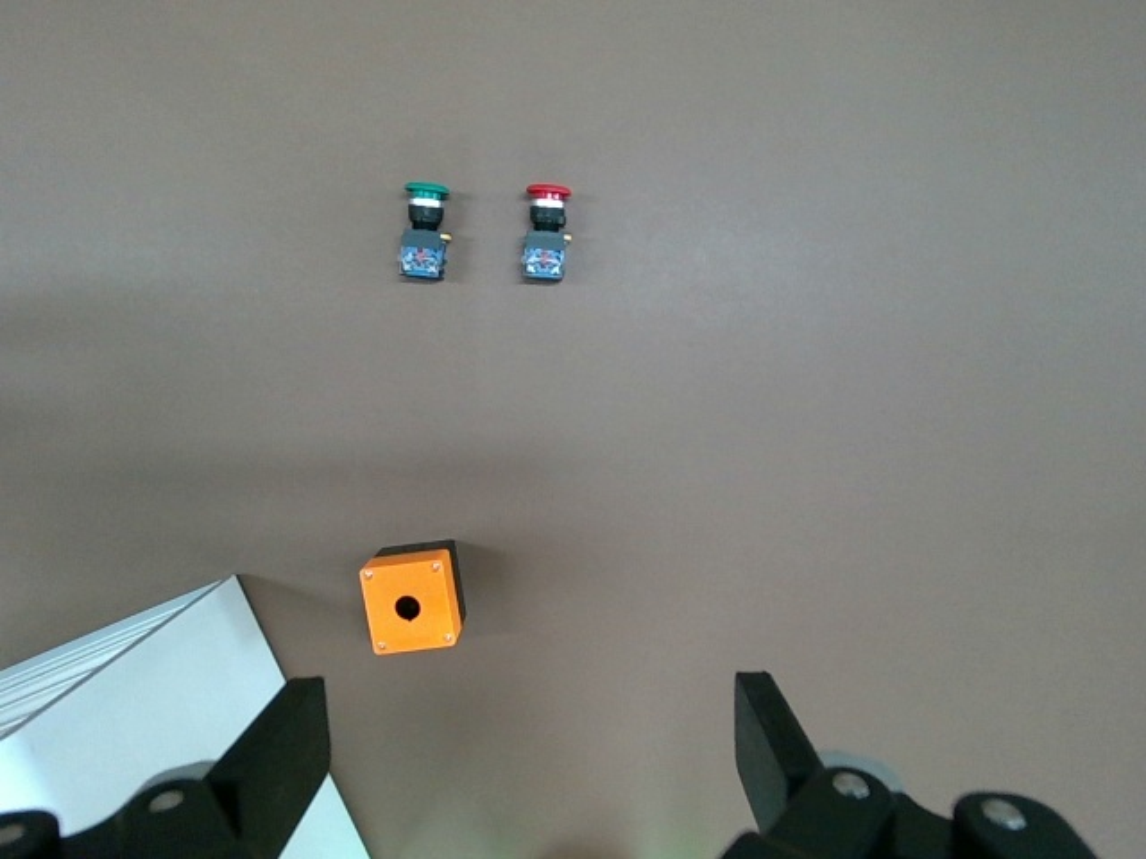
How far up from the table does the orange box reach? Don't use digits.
six centimetres
